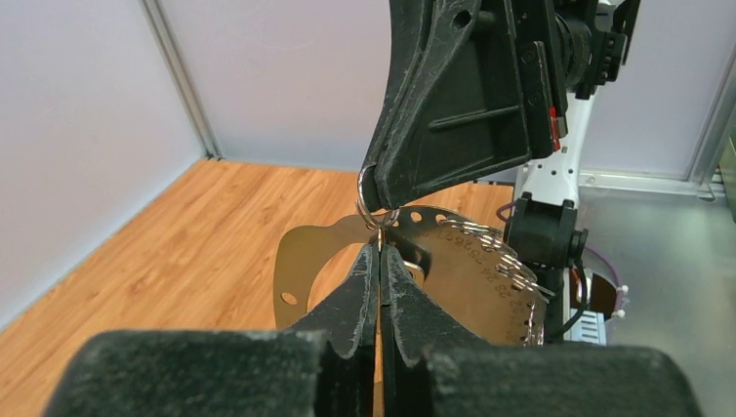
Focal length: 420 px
Checking: how far is pixel (579, 329) from my camera right now?
a. 101 centimeters
b. 13 centimeters
c. 26 centimeters
d. 51 centimeters
d
Checking: how far is pixel (392, 66) from my camera right now?
a. 29 centimeters
b. 18 centimeters
b
Checking: how far is pixel (467, 172) from my camera right now?
a. 35 centimeters
b. 17 centimeters
b
Checking: how far is pixel (141, 76) from my camera right now?
a. 86 centimeters
b. 51 centimeters
a
Checking: how far is pixel (661, 239) from my camera right now?
a. 61 centimeters
b. 22 centimeters
c. 101 centimeters
d. 37 centimeters
a
Checking: how far is pixel (522, 302) from my camera right now?
a. 3 centimeters
b. 14 centimeters
c. 1 centimeter
d. 7 centimeters
b
